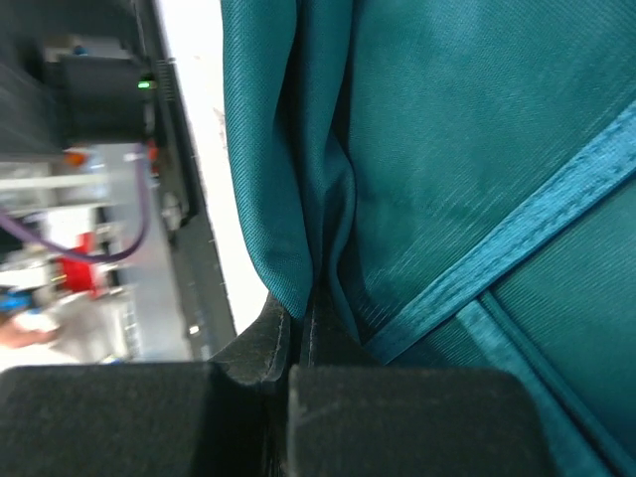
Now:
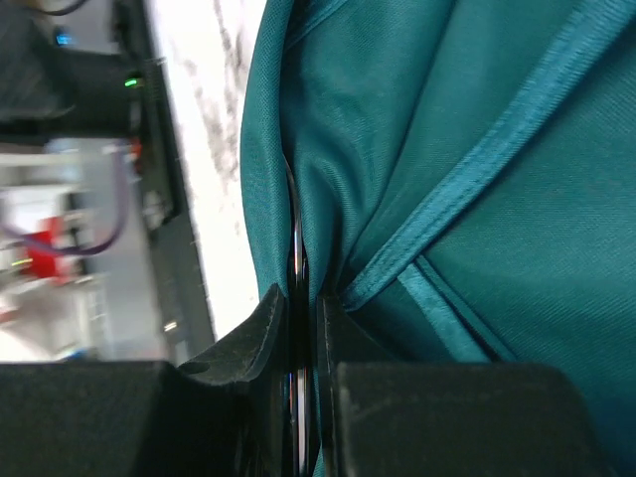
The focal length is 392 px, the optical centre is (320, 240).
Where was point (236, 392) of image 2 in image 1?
on the gripper
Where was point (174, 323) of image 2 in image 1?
[196, 327]
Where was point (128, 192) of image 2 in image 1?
[149, 197]
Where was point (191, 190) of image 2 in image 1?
[205, 186]
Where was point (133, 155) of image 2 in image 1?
[151, 159]
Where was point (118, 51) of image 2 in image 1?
[129, 55]
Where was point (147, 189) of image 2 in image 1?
[165, 190]
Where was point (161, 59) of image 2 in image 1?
[172, 58]
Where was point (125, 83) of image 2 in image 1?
[138, 86]
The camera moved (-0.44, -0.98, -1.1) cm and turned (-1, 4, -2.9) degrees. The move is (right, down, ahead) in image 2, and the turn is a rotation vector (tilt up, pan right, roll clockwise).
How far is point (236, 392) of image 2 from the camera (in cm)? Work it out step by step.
In image 1: it moves with the camera, so can't triangulate
Depth by eye ≈ 5.5 cm
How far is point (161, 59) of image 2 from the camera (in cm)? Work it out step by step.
In image 1: (172, 58)
Lens distortion: small
Corrected for the turn = (172, 58) rotated by (1, -4, 2.9) degrees = (148, 36)
Shift in y = 36 − 59 = -23 px
Pixels from centre = 36 − 240 = -204 px
Depth = (focal length × move down − pixels from centre × move ahead) ÷ shift = (392 × (-0.98) − (-204) × (-1.1)) ÷ (-23) = (-384.16 − 224.4) ÷ (-23) = -608.56 ÷ (-23) = 26.5 cm
